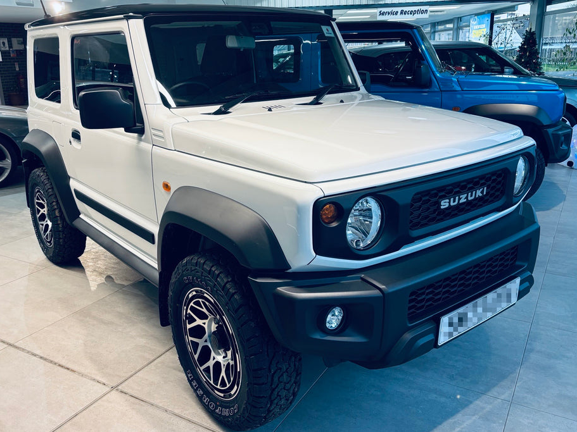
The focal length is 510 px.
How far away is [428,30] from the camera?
2438 centimetres

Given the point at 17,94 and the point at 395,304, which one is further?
the point at 17,94

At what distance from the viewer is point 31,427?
6.95 ft

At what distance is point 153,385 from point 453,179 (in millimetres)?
1629

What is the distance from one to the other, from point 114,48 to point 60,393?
1.66 m

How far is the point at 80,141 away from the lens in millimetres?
2896

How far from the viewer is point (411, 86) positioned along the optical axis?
16.5 ft

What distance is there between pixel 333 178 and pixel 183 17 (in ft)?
4.40

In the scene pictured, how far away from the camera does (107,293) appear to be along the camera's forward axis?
335cm

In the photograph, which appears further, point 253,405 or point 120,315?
point 120,315

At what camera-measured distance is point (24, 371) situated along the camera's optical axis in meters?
2.50

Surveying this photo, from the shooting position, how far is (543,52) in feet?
47.2

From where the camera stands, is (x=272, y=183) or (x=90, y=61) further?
(x=90, y=61)

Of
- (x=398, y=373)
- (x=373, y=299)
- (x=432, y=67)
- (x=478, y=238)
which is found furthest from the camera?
(x=432, y=67)

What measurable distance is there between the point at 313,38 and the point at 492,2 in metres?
15.5

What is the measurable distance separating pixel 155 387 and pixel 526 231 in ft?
5.89

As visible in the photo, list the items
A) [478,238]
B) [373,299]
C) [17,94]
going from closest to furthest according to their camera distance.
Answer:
1. [373,299]
2. [478,238]
3. [17,94]

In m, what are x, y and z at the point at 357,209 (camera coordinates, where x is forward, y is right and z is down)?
(1.69, 0.23, -0.02)

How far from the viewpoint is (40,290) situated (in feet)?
11.2

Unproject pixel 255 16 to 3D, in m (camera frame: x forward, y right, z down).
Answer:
(2.70, -0.17, -1.06)

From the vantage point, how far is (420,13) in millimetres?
16061

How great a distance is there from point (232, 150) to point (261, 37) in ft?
3.52

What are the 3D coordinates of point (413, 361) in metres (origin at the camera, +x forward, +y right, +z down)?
(2.56, 0.62, 0.73)
